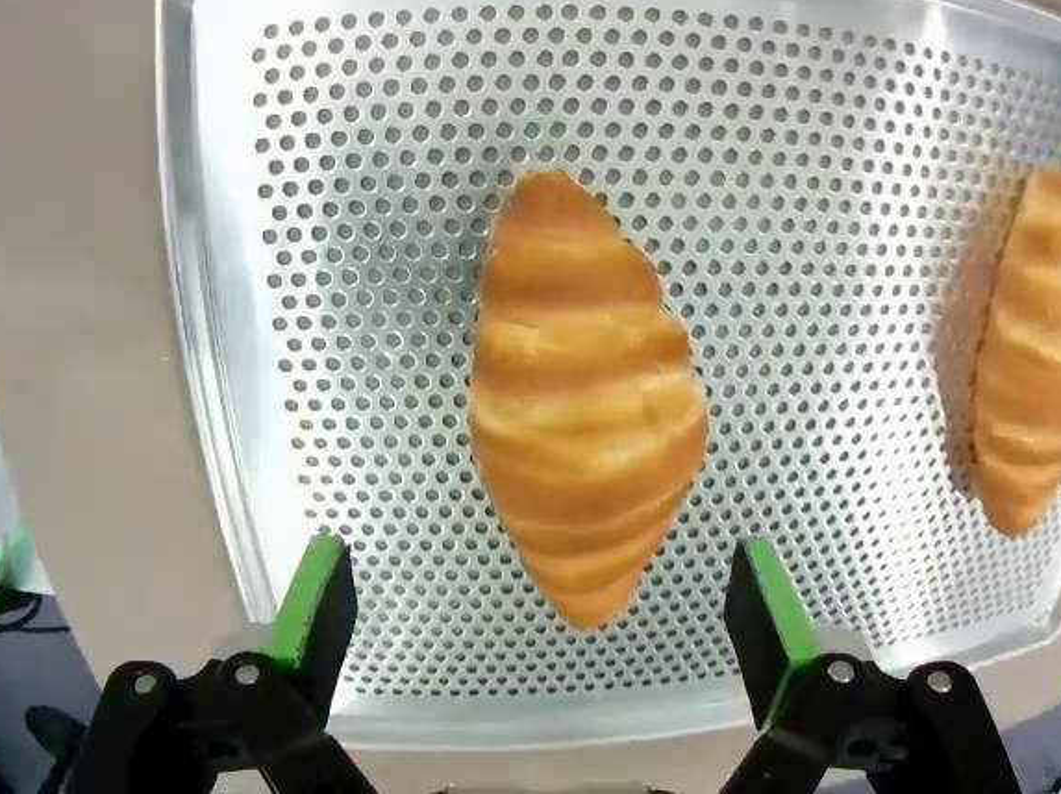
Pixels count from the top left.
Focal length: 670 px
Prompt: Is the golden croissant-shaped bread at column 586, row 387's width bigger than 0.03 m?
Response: yes

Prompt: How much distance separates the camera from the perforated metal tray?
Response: Somewhere near 0.189 m.

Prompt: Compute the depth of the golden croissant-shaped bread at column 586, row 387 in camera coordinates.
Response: Estimated at 0.167 m.

